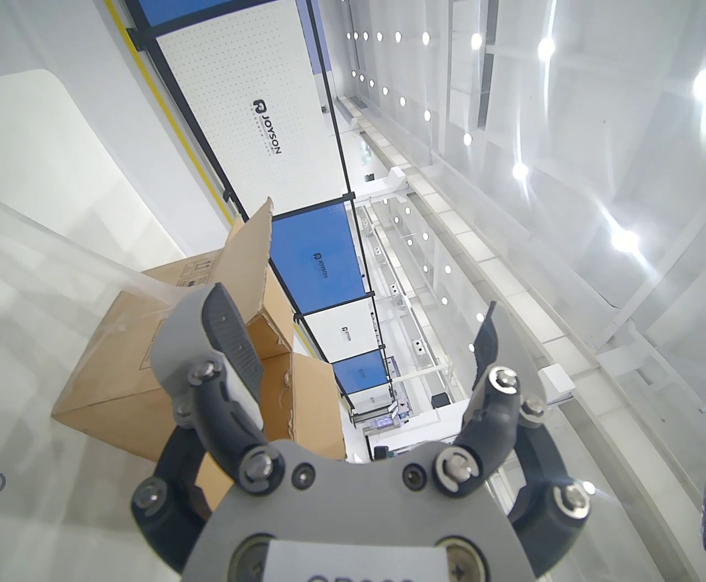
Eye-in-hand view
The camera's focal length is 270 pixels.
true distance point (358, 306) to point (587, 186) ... 4000 millimeters.
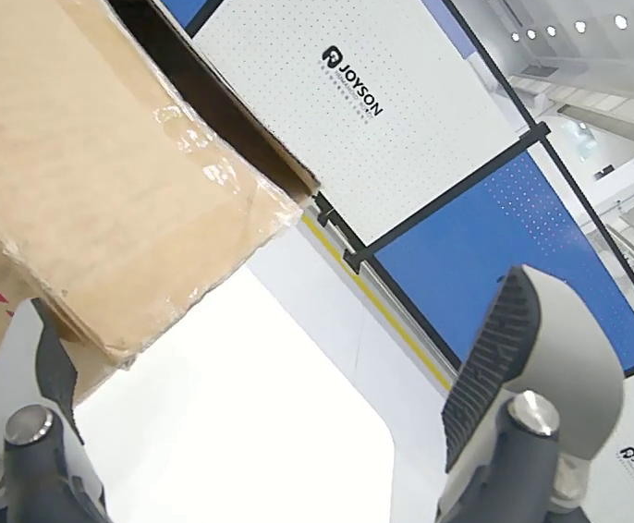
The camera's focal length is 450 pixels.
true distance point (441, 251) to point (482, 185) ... 439 millimeters.
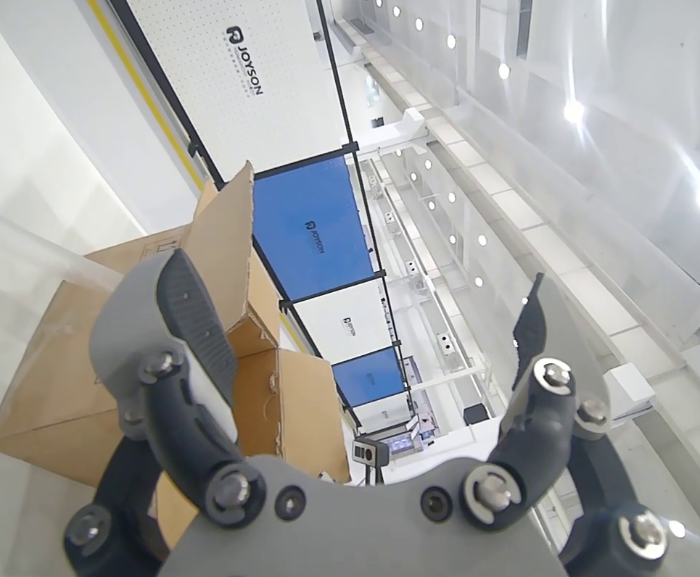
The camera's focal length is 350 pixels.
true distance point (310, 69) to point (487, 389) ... 6745 millimeters.
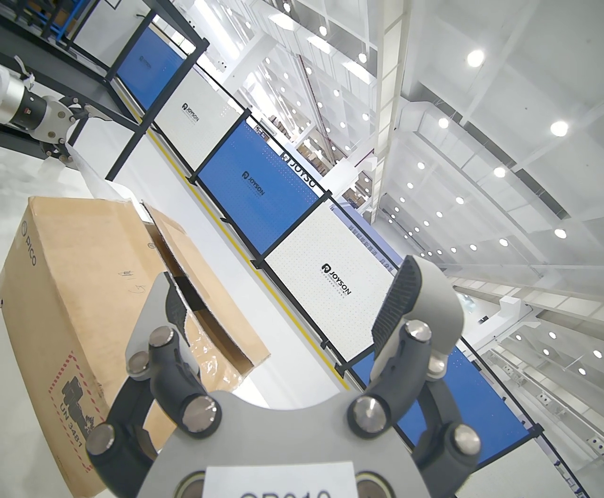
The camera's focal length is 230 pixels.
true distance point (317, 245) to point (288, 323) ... 859 millimeters.
